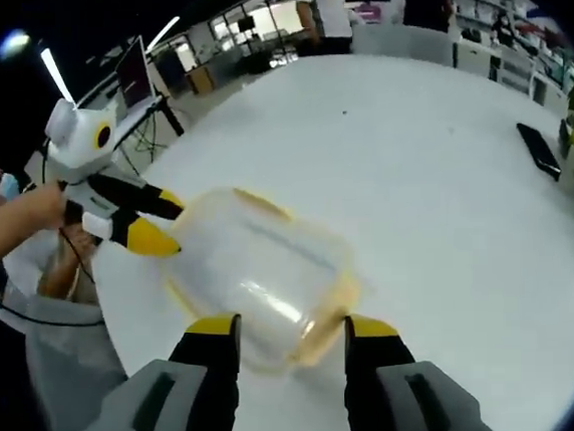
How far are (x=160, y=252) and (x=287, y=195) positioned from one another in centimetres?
17.4

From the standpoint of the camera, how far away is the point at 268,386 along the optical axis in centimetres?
14.6

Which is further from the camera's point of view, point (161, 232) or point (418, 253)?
point (418, 253)

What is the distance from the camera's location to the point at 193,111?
3.40 metres

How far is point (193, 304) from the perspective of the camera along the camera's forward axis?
0.21m

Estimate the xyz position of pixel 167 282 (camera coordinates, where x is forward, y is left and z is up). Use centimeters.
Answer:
(25.0, 16.6, -9.1)

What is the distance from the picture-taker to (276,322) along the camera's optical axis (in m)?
0.19

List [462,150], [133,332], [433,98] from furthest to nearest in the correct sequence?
[433,98], [462,150], [133,332]

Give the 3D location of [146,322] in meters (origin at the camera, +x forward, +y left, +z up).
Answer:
(0.219, 0.197, -0.147)

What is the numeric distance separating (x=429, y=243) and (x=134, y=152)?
1102 millimetres

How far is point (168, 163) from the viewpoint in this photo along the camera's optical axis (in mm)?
485

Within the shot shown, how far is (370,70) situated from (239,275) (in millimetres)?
672

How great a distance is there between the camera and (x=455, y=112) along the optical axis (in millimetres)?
296

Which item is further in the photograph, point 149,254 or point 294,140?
point 294,140

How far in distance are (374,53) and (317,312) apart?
1.01 metres

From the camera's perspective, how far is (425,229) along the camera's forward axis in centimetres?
19.1

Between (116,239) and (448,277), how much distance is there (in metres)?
0.30

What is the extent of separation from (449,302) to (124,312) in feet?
1.40

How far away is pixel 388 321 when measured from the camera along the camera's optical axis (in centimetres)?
15.3

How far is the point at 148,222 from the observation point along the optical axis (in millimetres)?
152

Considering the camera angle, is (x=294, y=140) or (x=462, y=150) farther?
(x=294, y=140)

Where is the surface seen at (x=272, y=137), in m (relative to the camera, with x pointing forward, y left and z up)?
(0.383, 0.027, 0.148)

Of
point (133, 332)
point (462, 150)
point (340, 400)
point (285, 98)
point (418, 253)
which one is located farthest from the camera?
point (285, 98)
